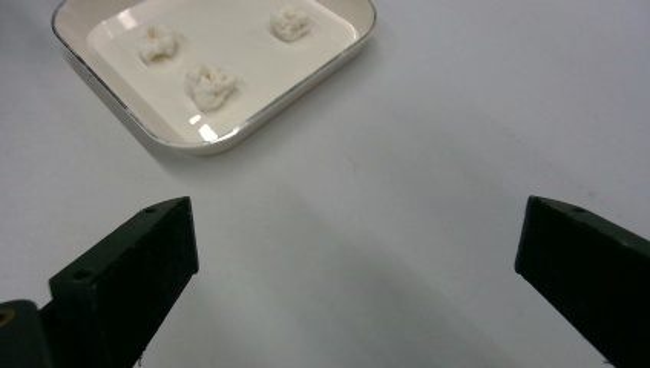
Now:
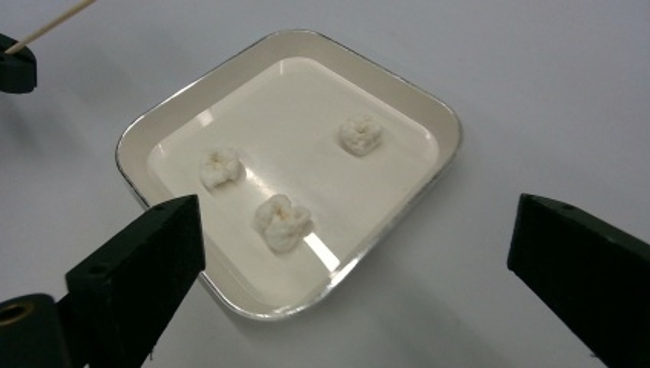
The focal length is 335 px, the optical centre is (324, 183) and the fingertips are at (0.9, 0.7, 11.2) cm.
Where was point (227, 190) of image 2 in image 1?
[163, 64]
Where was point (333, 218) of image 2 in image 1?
[257, 87]
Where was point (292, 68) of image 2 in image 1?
out of view
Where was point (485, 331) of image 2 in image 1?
[375, 172]
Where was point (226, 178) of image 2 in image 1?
[161, 50]
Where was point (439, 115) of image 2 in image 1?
[360, 8]
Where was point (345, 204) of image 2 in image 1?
[269, 77]
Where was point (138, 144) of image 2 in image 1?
[79, 19]
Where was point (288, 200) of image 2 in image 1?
[216, 66]
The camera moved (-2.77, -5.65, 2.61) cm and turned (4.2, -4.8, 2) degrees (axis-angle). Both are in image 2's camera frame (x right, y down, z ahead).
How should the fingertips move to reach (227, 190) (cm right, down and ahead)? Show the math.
Same point in image 1: (163, 64)
Lens distortion: small
With the camera's turn undone = (163, 64) rotated by (-4.2, 4.8, -2) degrees = (196, 100)
Disparity in y = 100 - 190 = -90 px
Pixels from centre = 100 - 183 = -83 px
Depth = (focal length · move down - pixels from centre · move ahead) / disparity = (335 · (-5.65) - (-83) · 2.61) / (-90) = (-1892.75 - (-216.63)) / (-90) = -1676.12 / (-90) = 18.6 cm
Right of the camera = (x - centre x) · depth / focal length = (227 - 324) · 18.6 / 335 = -5.4 cm
Down from the camera = (y - centre y) · depth / focal length = (190 - 183) · 18.6 / 335 = 0.4 cm
From the fingertips = (right, down, depth) - fingertips = (-5.4, 0.4, 18.6) - (0.9, 0.7, 11.2) = (-6.3, -0.3, 7.4) cm
If I closed now, would that point be between the fingertips? no
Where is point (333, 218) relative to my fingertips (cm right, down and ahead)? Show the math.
Same point in image 1: (257, 87)
Lens distortion: small
With the camera's turn undone = (257, 87) rotated by (-4.2, 4.8, -2) degrees = (284, 116)
Disparity in y = 116 - 218 = -102 px
Pixels from centre = 116 - 183 = -67 px
Depth = (focal length · move down - pixels from centre · move ahead) / disparity = (335 · (-5.65) - (-67) · 2.61) / (-102) = (-1892.75 - (-174.87)) / (-102) = -1717.88 / (-102) = 16.8 cm
Right of the camera = (x - centre x) · depth / focal length = (333 - 324) · 16.8 / 335 = 0.5 cm
Down from the camera = (y - centre y) · depth / focal length = (218 - 183) · 16.8 / 335 = 1.8 cm
From the fingertips = (right, down, depth) - fingertips = (0.5, 1.8, 16.8) - (0.9, 0.7, 11.2) = (-0.4, 1.1, 5.6) cm
If I closed now, would that point be between the fingertips? no
